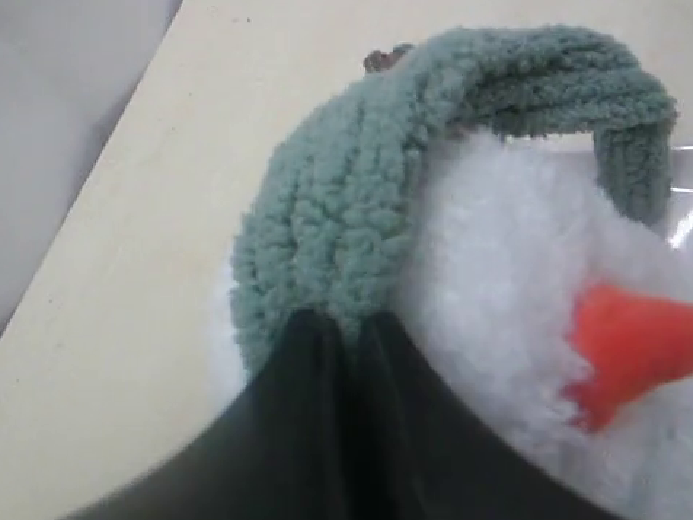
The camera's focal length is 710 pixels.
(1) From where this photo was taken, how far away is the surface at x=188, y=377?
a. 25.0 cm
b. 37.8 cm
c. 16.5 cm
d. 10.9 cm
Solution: b. 37.8 cm
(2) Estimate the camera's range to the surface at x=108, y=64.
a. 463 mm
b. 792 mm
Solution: a. 463 mm
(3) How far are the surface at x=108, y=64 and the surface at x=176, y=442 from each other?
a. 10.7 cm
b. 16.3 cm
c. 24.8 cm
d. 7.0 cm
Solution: c. 24.8 cm
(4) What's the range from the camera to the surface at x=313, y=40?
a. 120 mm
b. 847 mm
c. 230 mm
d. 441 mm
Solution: d. 441 mm
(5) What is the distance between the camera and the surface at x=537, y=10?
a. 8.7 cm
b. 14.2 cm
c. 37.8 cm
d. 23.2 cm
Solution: c. 37.8 cm
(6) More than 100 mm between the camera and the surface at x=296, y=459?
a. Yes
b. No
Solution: b. No
